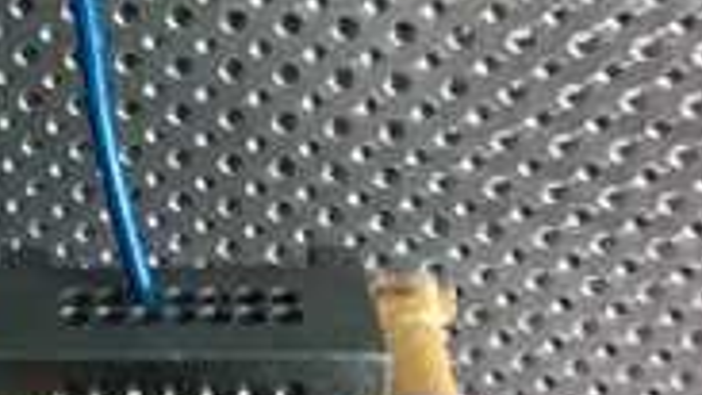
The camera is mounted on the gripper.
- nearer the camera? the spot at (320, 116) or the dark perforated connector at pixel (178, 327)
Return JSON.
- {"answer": "dark perforated connector at pixel (178, 327)"}
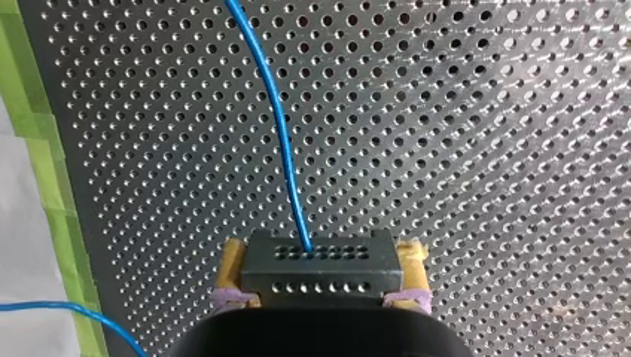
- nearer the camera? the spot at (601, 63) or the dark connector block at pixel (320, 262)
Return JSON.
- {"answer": "dark connector block at pixel (320, 262)"}
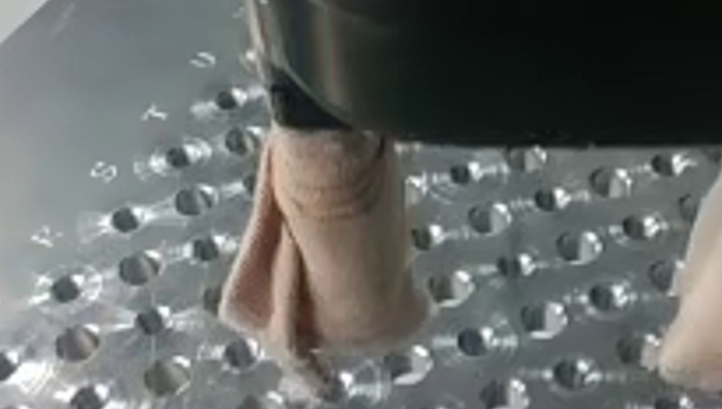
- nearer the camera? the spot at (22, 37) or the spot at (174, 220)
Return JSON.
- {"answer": "spot at (174, 220)"}
